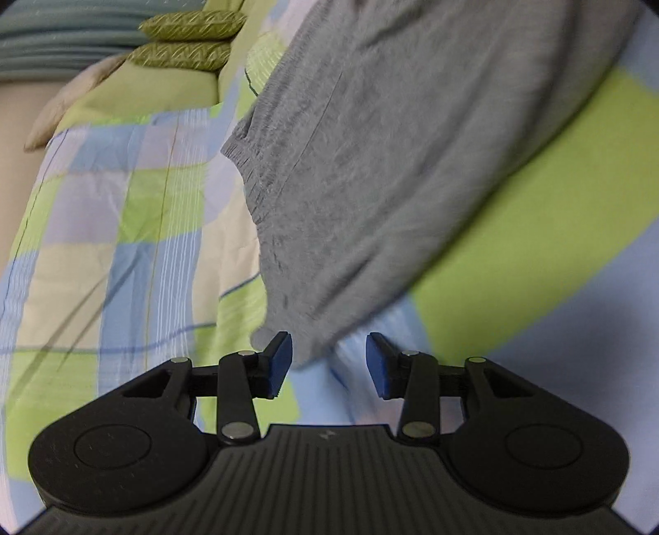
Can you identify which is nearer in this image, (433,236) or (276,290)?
(433,236)

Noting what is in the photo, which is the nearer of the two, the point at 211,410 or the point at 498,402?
the point at 498,402

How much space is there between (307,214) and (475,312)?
0.135 m

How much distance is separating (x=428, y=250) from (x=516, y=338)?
0.053 meters

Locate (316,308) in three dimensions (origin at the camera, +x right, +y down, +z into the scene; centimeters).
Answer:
(-0.9, 2.6, 19.0)

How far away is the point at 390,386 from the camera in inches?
3.64

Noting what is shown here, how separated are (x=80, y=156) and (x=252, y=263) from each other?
19.21 inches

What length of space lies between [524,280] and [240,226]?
0.984 feet

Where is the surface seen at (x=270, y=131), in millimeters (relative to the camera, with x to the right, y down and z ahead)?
(-59, -131, 276)

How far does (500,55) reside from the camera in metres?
0.088

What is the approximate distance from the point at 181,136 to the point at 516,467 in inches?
27.11

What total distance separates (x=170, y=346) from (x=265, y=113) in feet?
0.911

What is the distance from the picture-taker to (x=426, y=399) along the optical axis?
0.229ft

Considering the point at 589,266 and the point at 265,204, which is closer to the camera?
the point at 589,266

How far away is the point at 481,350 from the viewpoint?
106mm

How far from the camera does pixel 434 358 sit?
0.309 ft

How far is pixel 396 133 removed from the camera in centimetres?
14.3

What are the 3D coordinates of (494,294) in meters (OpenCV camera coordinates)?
(0.061, 0.011, 0.104)

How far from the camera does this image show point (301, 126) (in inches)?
9.03

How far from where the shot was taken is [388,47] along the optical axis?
0.142 metres

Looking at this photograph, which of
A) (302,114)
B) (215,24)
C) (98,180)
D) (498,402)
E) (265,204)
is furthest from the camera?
(215,24)

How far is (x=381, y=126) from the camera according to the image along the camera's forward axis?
0.499 ft

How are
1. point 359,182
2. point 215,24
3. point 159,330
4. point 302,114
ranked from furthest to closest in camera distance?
point 215,24
point 159,330
point 302,114
point 359,182
